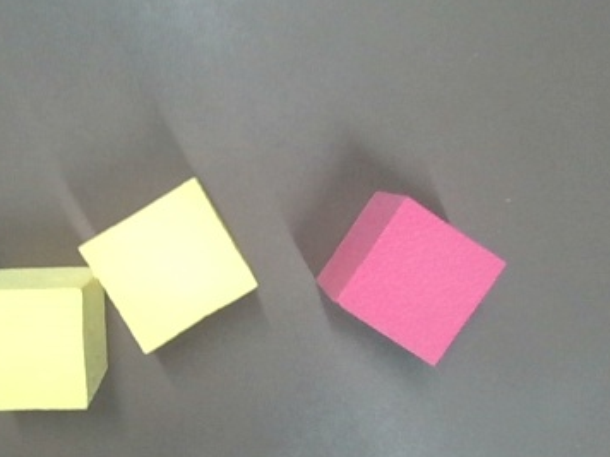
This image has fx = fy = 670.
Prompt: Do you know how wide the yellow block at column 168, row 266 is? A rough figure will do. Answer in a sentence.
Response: Edge to edge, the yellow block at column 168, row 266 spans 6 centimeters.

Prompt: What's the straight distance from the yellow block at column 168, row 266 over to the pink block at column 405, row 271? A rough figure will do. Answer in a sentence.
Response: A straight line from the yellow block at column 168, row 266 to the pink block at column 405, row 271 would be 11 centimeters long.

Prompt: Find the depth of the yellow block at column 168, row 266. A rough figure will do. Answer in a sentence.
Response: The picture puts the yellow block at column 168, row 266 at a depth of 31 centimeters.

